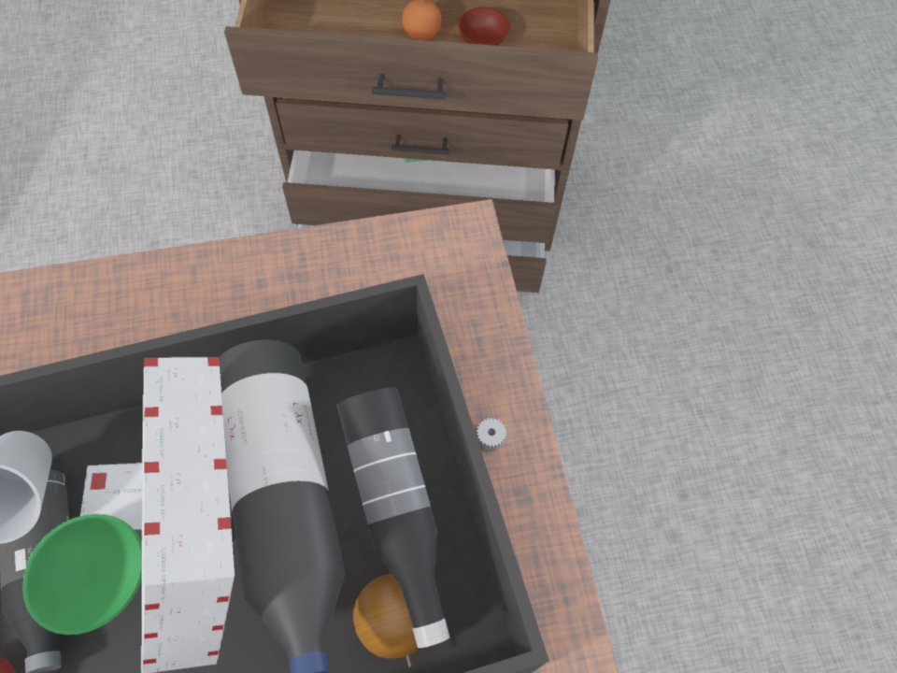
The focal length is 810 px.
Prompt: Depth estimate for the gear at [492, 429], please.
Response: Around 0.894 m.

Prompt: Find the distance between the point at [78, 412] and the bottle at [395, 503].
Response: I'd say 0.400 m.

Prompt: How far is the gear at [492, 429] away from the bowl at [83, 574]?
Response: Estimated: 0.433 m.

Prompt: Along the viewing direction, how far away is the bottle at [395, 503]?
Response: 0.723 m from the camera.

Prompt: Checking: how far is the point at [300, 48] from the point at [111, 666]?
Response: Straight line: 0.831 m.

